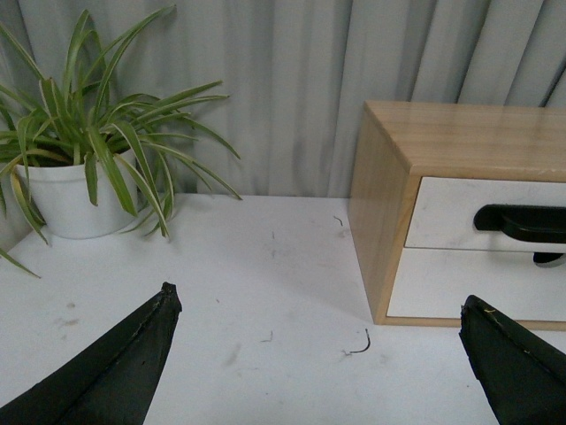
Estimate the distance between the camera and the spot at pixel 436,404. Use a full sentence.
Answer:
The scene depth at the spot at pixel 436,404 is 34.8 cm.
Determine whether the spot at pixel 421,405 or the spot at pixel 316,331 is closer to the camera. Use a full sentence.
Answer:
In this photo, of the spot at pixel 421,405 and the spot at pixel 316,331, the one closer to the camera is the spot at pixel 421,405.
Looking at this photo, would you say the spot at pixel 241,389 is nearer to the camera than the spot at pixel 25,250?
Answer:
yes
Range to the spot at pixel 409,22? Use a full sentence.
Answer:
From the lens, the spot at pixel 409,22 is about 52.8 cm away.
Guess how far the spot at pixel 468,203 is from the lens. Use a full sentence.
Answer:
Measured from the camera, the spot at pixel 468,203 is 33.9 cm away.
